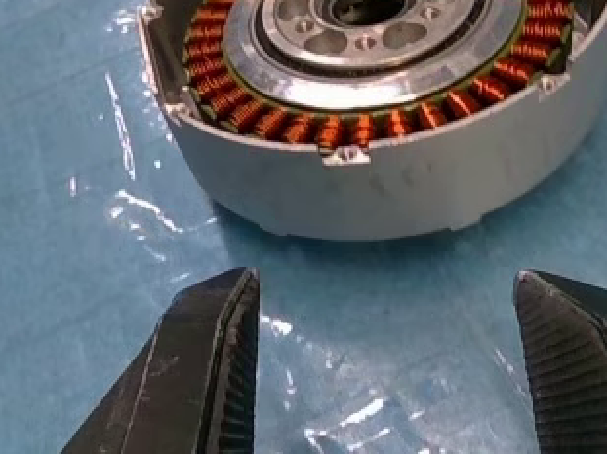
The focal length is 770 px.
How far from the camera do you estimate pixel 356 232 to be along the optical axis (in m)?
0.137

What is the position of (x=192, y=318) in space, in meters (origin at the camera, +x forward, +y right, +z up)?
(0.084, -0.012, -0.010)

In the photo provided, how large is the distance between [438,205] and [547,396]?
40 millimetres

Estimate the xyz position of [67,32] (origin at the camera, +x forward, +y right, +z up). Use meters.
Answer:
(0.222, -0.068, 0.056)

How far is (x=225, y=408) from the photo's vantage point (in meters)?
0.074

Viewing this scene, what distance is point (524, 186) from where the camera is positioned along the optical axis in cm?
13.5

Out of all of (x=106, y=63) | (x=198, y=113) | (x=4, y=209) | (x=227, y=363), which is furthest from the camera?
(x=106, y=63)

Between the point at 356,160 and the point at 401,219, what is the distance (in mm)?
16

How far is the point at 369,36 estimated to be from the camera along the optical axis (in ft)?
0.479

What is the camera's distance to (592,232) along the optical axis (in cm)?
14.3

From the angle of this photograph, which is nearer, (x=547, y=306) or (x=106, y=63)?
(x=547, y=306)

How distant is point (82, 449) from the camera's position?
0.224ft

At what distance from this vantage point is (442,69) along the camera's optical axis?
0.137m

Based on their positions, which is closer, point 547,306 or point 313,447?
point 547,306

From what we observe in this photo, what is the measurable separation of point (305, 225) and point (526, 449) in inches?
2.06

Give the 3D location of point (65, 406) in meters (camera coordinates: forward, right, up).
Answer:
(0.145, -0.045, -0.034)

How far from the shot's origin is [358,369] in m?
0.136

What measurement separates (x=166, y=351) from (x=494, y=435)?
6.7 cm

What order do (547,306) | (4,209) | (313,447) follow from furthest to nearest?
(4,209) → (313,447) → (547,306)

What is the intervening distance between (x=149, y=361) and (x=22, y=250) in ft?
0.349

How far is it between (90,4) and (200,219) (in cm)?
9.8

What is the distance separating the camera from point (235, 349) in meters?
0.082

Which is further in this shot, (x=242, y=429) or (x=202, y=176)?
(x=202, y=176)
